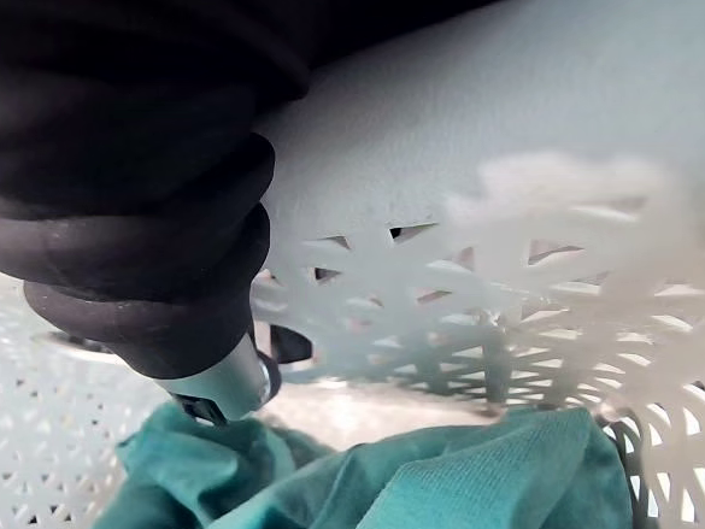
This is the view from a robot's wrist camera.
Distance of the spot at (438, 265) from the lens in cm? Leave out the unit. 8.3
camera distance: the spot at (254, 381) less than the spot at (656, 419)? yes
I need the depth offset of the spot at (266, 376) relative to the spot at (181, 339), please. [cm] Leave out the unit. 3.6
Guess how far the spot at (389, 521) is from the lens. [cm] Leave out the unit. 9.2
